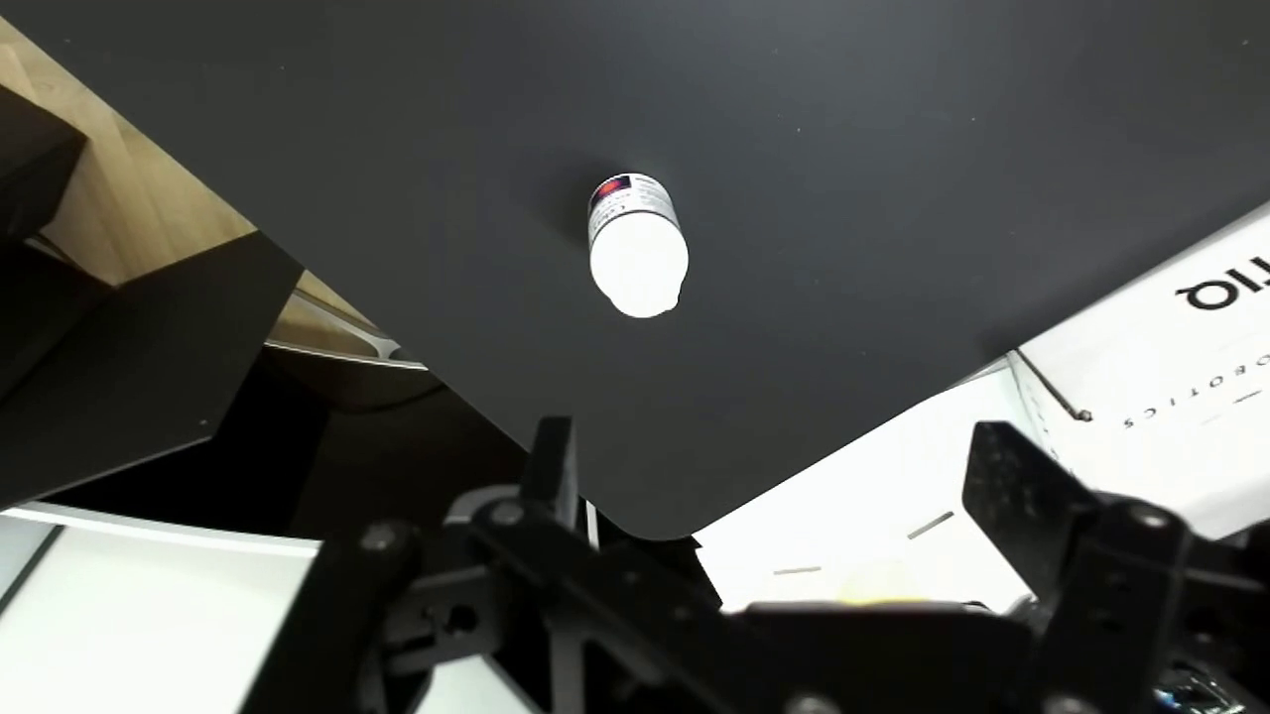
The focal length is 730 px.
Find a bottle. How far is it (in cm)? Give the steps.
Location: (638, 249)
Edges: (588, 261), (680, 230)
Apparent size = sqrt((680 - 588)^2 + (261 - 230)^2) = 97 px
Physical size: about 5.5 cm
Distance = focal length * physical size / apparent size = 730 * 5.5 / 97 = 41.4 cm
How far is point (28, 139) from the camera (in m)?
1.035
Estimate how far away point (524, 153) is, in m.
0.447
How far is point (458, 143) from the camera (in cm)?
44.0
